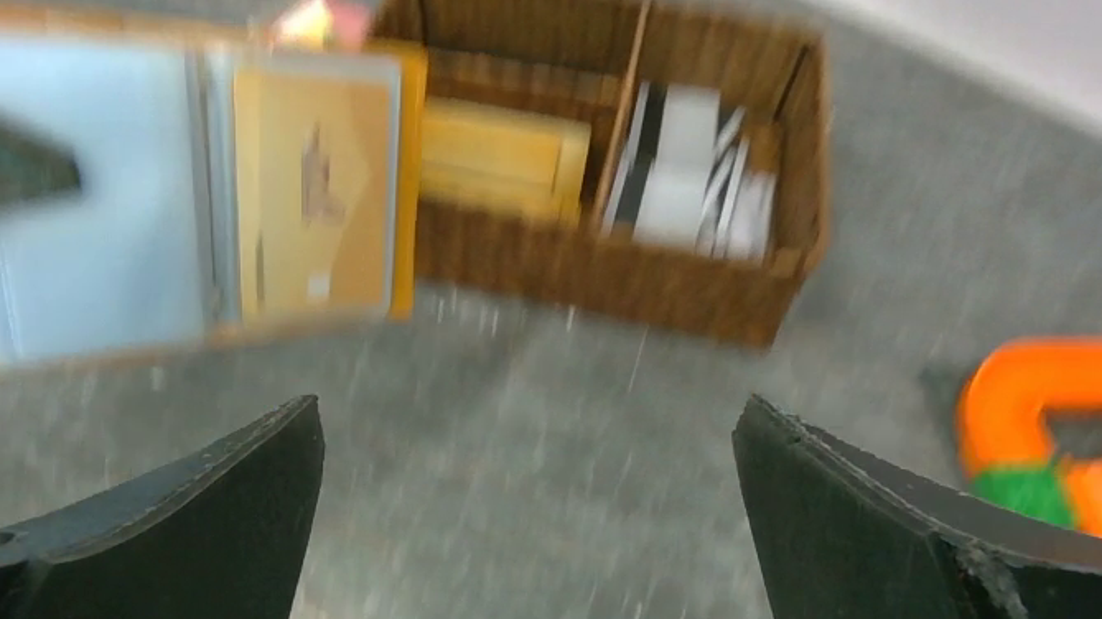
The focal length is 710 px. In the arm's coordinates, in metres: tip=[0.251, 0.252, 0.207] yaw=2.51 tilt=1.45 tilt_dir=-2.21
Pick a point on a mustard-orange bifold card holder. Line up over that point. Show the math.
Mustard-orange bifold card holder: pixel (228, 239)
Spot straight below the gripper: (515, 603)
Error right in the picture: about -0.099 m
Error up in the picture: about 0.084 m
Picture right, in the arm's axes = (cos(yaw), sin(yaw)) = (cos(2.51), sin(2.51)) = (-0.807, 0.590)
Picture up, in the arm's axes = (-sin(yaw), cos(yaw)) = (-0.590, -0.807)
Move = error right * picture right + error up * picture up = -0.099 * (-0.807, 0.590) + 0.084 * (-0.590, -0.807) = (0.030, -0.126) m
New position = tip + move = (0.251, 0.252) + (0.030, -0.126) = (0.281, 0.126) m
Distance to move = sqrt(0.030^2 + (-0.126)^2) = 0.130 m
Lined up to begin with (within 0.02 m)? 0.130 >= 0.02, so no
